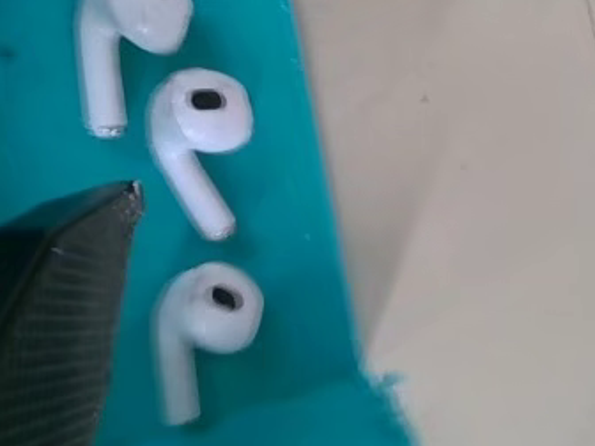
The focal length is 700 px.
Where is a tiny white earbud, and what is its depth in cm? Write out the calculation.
Position in the image: (211, 305)
Edge pixels: (161, 381), (240, 272)
Size in the image = sqrt((240 - 161)^2 + (381 - 272)^2) = 135 px
True size: about 3.3 cm
Depth = focal length * true size / size in the image = 700 * 3.3 / 135 = 17.1 cm
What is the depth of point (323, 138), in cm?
19.4
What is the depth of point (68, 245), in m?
0.08
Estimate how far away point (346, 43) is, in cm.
19.4
